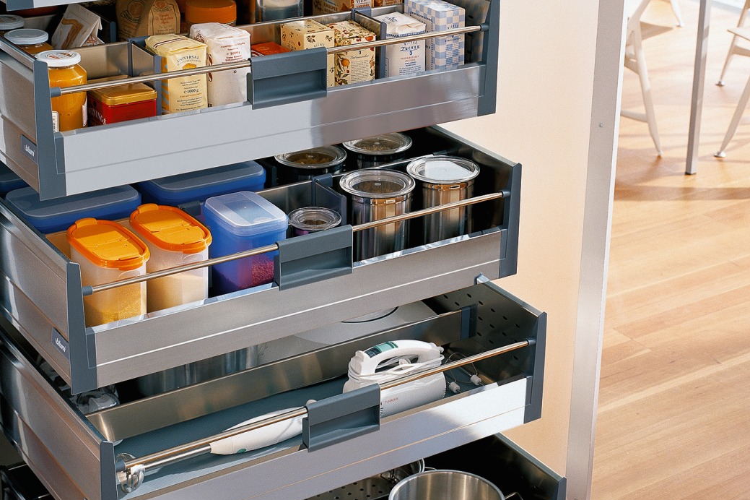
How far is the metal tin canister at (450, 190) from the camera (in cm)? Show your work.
Edge pixels: (435, 155), (435, 241)
Actual span: about 13.1 cm
Span in pixels = 241 - 155 = 86 px
Focal length: about 1400 px
Distance from the camera = focal length * actual span / span in pixels = 1400 * 13.1 / 86 = 213.3 cm
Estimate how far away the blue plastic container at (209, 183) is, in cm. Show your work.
Edge pixels: (142, 197), (267, 173)
Actual span: about 18.7 cm
Span in pixels = sqrt((267 - 142)^2 + (197 - 173)^2) = 127 px
Distance from the camera = focal length * actual span / span in pixels = 1400 * 18.7 / 127 = 206.1 cm
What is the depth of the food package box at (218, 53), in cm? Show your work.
Edge pixels: (217, 22), (217, 106)
Actual span: about 11.4 cm
Span in pixels = 106 - 22 = 84 px
Distance from the camera = focal length * actual span / span in pixels = 1400 * 11.4 / 84 = 190.0 cm
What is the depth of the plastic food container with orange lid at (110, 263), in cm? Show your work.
Edge pixels: (96, 218), (96, 325)
Actual span: about 13.9 cm
Span in pixels = 325 - 218 = 107 px
Distance from the camera = focal length * actual span / span in pixels = 1400 * 13.9 / 107 = 181.9 cm
